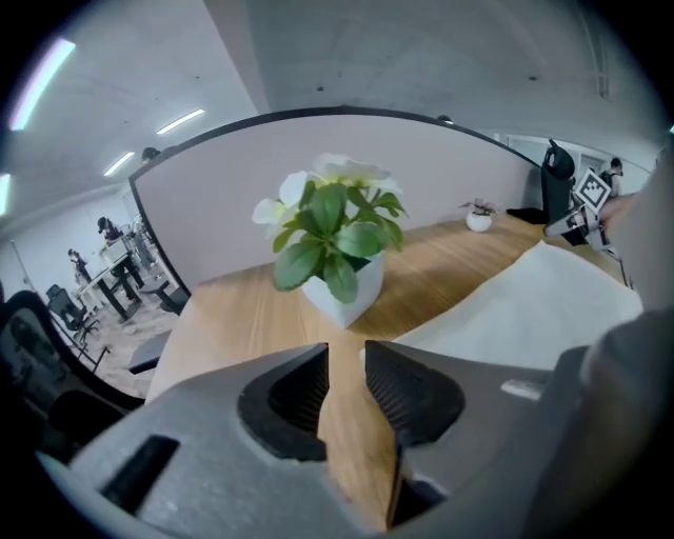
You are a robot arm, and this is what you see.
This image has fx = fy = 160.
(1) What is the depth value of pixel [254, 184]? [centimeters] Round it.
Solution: 22 centimeters
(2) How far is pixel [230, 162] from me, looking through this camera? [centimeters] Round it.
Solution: 19 centimeters
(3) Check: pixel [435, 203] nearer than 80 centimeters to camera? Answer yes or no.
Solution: yes
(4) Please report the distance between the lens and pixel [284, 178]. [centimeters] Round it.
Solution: 23 centimeters
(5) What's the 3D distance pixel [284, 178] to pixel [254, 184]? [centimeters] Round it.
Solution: 5 centimeters
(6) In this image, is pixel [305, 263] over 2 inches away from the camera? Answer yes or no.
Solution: yes
